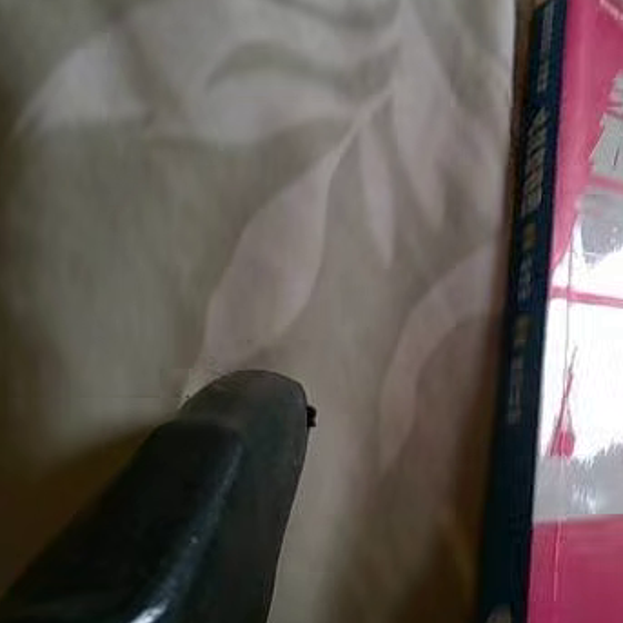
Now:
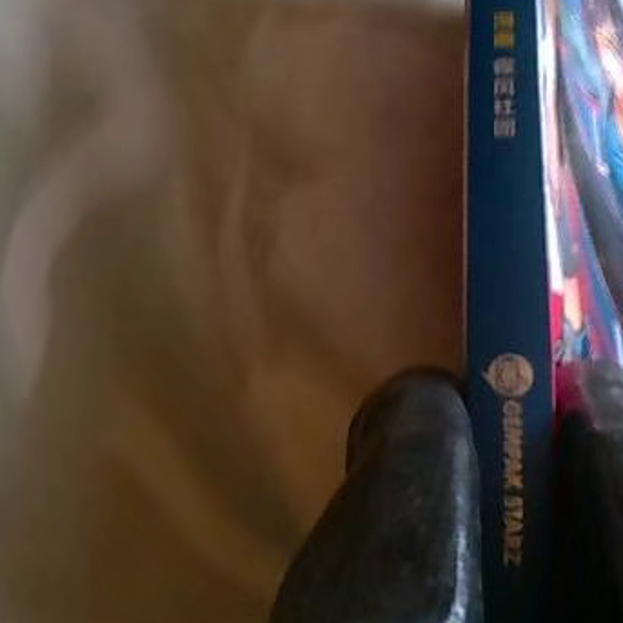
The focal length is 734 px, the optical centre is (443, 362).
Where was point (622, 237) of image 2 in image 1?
out of view
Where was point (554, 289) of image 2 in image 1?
moved
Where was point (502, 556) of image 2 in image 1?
on the gripper
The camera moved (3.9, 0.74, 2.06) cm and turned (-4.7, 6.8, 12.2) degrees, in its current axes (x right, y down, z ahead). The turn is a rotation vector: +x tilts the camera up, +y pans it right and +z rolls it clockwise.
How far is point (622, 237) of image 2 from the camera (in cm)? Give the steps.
Match in image 1: out of view, so can't triangulate
Estimated depth ≈ 15.4 cm
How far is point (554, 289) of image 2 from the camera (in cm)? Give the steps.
Match in image 1: it moved, so can't triangulate
Estimated depth ≈ 9.3 cm
